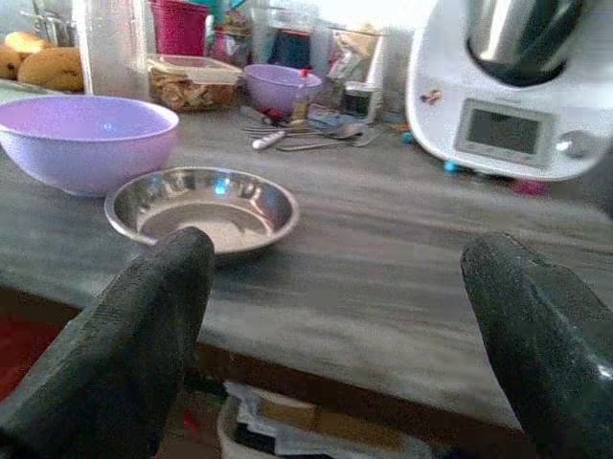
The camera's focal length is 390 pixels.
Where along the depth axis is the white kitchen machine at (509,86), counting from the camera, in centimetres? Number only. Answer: 54.6
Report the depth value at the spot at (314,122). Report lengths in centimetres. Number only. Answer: 64.9
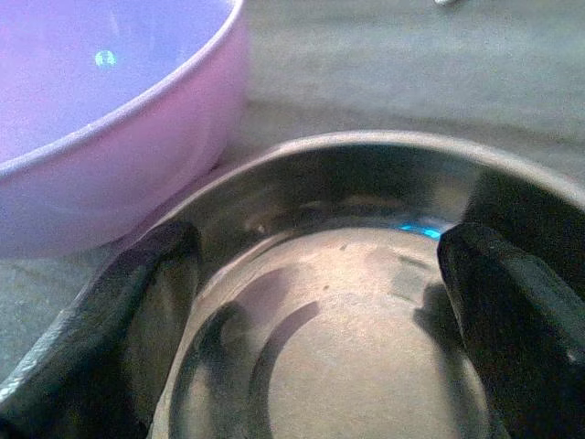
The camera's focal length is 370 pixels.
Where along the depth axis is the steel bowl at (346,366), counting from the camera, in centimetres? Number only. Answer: 9.6
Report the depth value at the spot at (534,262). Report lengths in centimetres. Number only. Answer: 6.8
